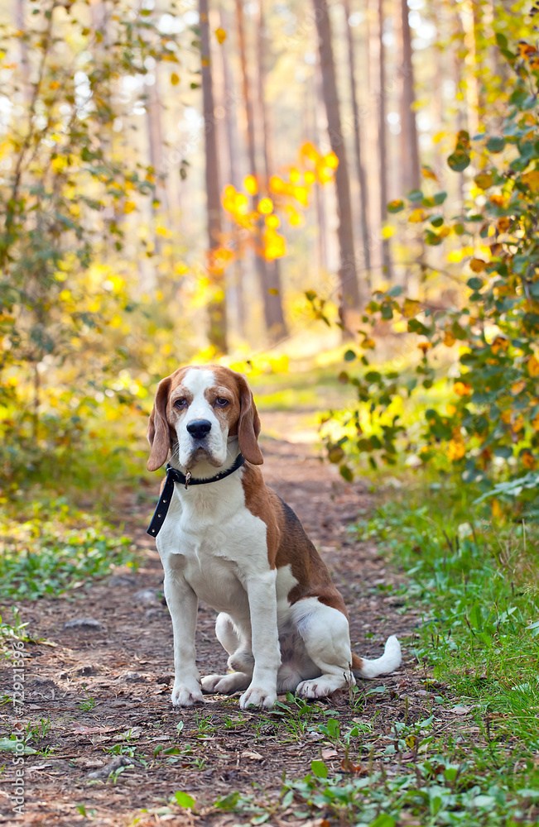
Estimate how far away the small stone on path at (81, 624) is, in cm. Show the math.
Edge pixels: (63, 625), (103, 628)
True size ~ 25.2 cm
Size in the image = sqrt((103 - 63)**2 + (628 - 625)**2) = 40 px
Focal length ~ 730 px
Distance = focal length * true size / size in the image = 730 * 25.2 / 40 = 459.9 cm
